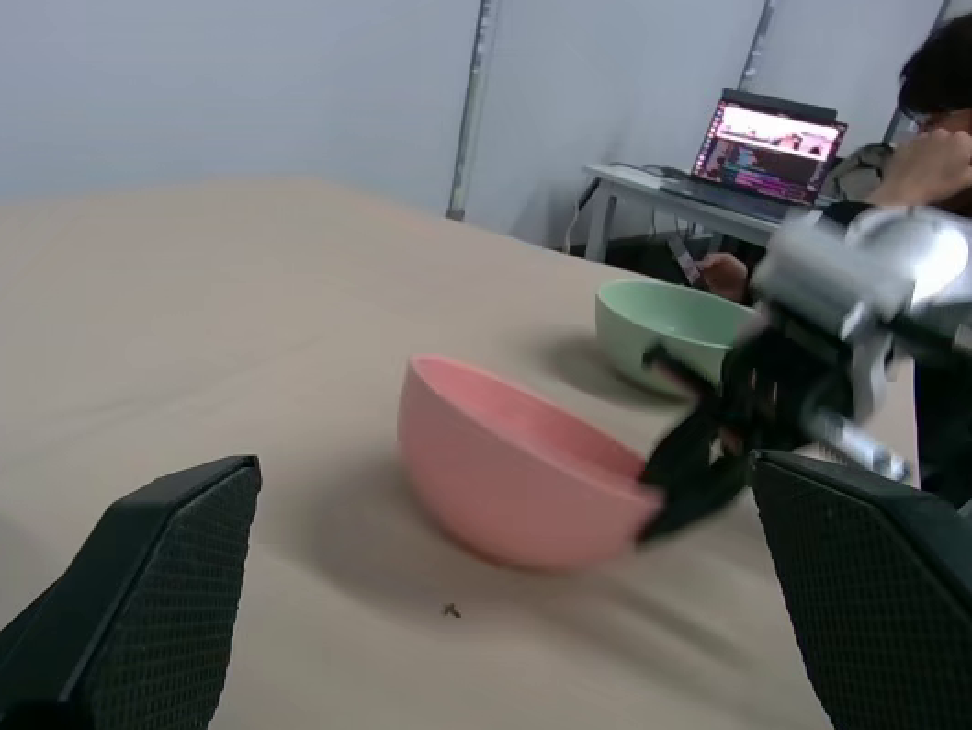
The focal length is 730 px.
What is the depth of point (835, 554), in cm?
8.1
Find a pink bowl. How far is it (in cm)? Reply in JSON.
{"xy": [519, 477], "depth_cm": 26.3}
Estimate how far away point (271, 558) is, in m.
0.290
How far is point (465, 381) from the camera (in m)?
0.359
